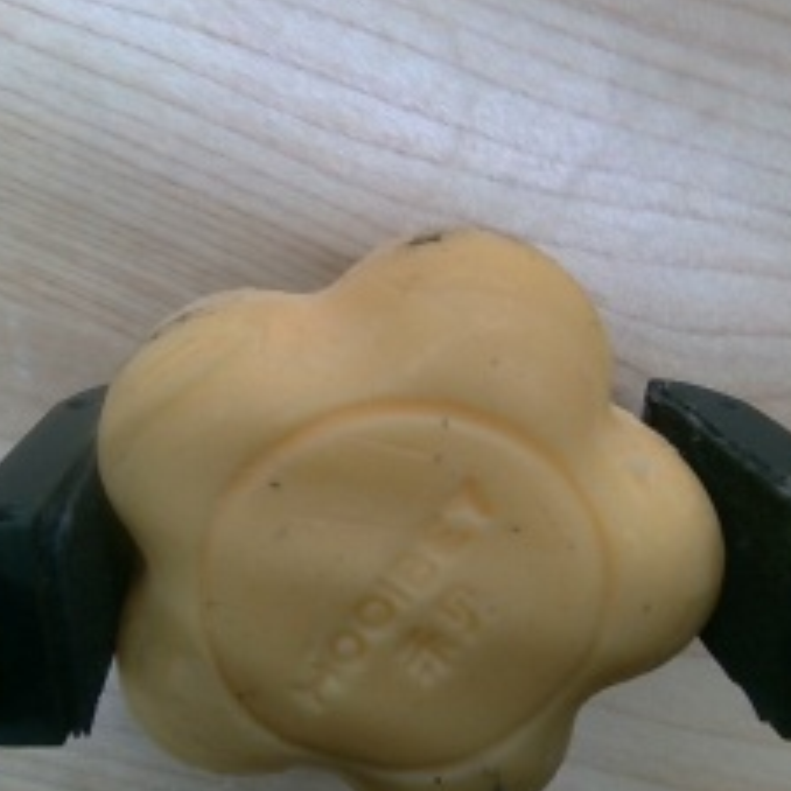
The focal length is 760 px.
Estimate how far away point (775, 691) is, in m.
0.07
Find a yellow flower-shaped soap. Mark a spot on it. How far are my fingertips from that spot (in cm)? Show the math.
Where the fingertips would meet: pixel (411, 467), depth ≈ 11.2 cm
Yellow flower-shaped soap: pixel (428, 533), depth ≈ 6.4 cm
Ahead = object depth − fingertip depth = 6.4 − 11.2 = -4.8 cm
Right of the fingertips ≈ -0.2 cm
Down from the fingertips ≈ 0.2 cm
Total distance = √(ahead² + right² + down²) = √((-4.8)² + (-0.2)² + 0.2²) = 4.8 cm
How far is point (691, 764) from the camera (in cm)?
12.2
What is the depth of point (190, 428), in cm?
6.5
